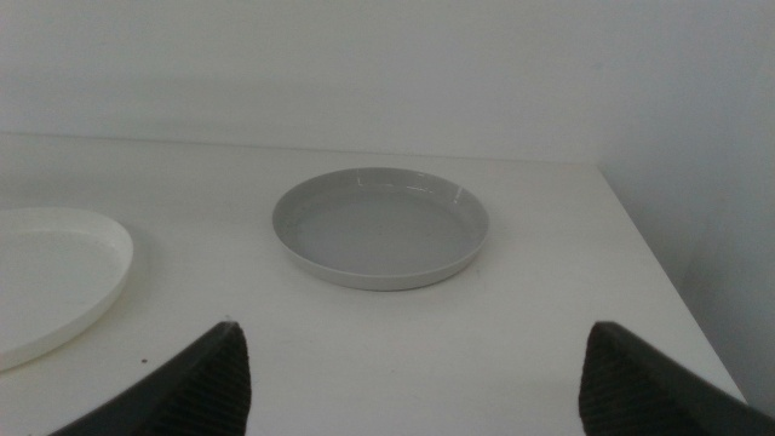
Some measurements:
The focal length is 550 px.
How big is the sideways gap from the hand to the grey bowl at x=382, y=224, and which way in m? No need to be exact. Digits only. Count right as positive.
-0.01

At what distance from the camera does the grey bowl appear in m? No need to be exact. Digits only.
0.48

